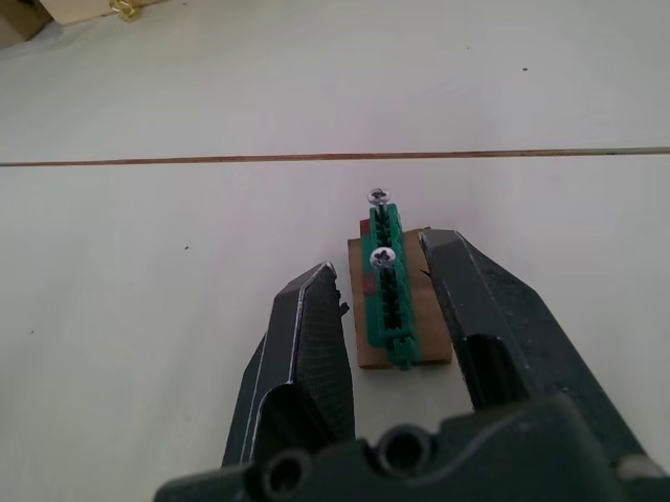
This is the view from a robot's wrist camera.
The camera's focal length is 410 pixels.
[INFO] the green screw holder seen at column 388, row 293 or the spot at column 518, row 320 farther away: green screw holder seen at column 388, row 293
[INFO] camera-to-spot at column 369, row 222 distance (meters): 0.121
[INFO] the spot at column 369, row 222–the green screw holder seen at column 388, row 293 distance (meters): 0.028
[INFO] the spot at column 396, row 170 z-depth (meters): 0.148
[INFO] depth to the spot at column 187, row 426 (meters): 0.115
